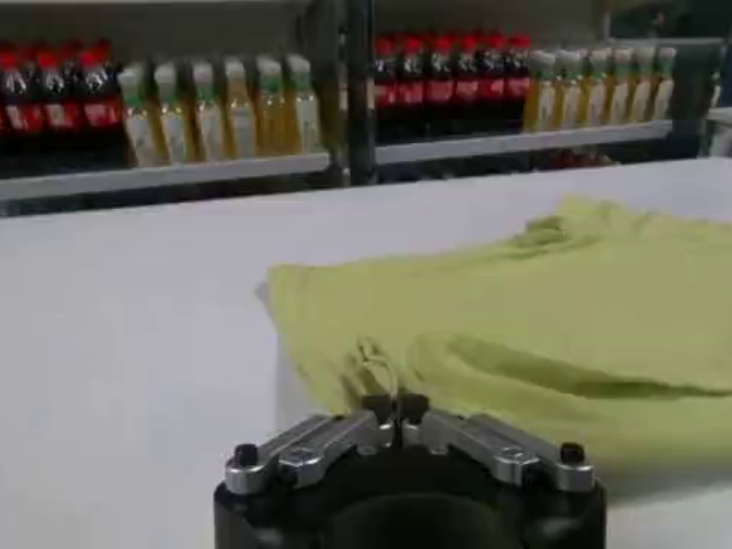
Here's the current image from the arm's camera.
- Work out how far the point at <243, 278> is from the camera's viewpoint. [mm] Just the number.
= 454
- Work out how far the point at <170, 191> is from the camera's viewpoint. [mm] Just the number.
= 1275
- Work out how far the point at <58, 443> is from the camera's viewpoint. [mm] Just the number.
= 273
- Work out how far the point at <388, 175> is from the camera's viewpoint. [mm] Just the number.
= 1430
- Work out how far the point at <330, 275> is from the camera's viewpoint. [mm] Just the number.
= 428
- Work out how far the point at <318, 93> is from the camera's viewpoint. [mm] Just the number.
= 1154
